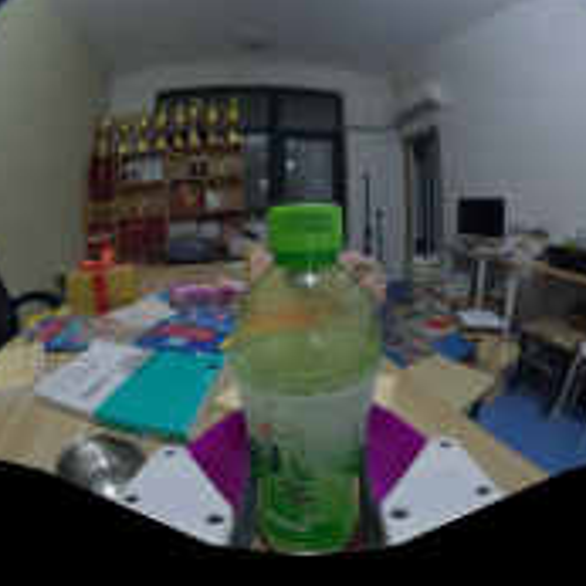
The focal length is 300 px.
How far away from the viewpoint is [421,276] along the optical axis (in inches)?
88.38

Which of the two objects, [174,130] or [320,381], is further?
[174,130]

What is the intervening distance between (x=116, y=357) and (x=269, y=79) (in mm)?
3322

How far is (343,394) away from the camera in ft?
0.291

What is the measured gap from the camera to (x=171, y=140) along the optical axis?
2.514 metres

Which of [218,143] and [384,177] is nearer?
[218,143]

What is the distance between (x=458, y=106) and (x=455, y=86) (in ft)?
0.786

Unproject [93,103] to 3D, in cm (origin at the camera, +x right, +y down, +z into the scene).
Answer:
(-204.5, -187.0, 192.9)

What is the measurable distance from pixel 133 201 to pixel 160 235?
485mm

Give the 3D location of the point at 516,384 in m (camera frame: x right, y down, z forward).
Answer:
(1.473, 0.623, 1.469)

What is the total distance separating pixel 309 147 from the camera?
2.846 metres

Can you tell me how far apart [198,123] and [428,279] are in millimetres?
2633

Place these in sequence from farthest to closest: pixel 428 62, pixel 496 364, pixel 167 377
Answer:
pixel 428 62 → pixel 496 364 → pixel 167 377

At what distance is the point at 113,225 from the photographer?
249.7 centimetres

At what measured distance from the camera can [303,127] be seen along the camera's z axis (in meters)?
2.794

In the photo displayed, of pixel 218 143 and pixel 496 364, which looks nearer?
pixel 496 364

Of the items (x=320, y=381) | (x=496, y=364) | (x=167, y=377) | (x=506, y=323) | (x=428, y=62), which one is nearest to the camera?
(x=320, y=381)

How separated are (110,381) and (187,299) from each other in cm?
34.2

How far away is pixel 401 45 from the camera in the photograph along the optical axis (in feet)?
6.879

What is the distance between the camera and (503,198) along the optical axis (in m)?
1.801

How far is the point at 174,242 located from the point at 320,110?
6.976 ft

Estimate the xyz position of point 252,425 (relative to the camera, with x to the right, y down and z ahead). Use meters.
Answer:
(-0.015, 0.048, 0.100)

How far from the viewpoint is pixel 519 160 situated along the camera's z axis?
1.552 metres
